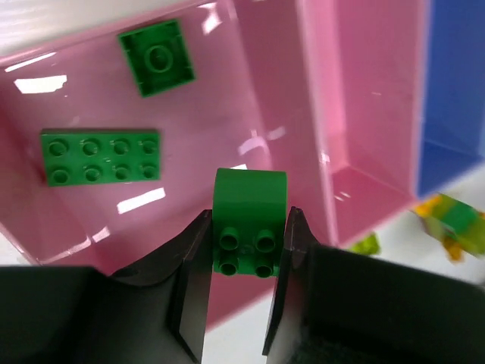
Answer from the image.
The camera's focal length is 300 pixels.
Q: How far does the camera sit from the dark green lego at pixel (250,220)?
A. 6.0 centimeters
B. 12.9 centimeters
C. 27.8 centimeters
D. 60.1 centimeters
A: B.
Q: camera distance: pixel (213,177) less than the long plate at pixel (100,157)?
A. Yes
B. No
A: B.
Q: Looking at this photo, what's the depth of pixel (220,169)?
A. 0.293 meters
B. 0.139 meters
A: B.
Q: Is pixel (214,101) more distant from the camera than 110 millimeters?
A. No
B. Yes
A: B.
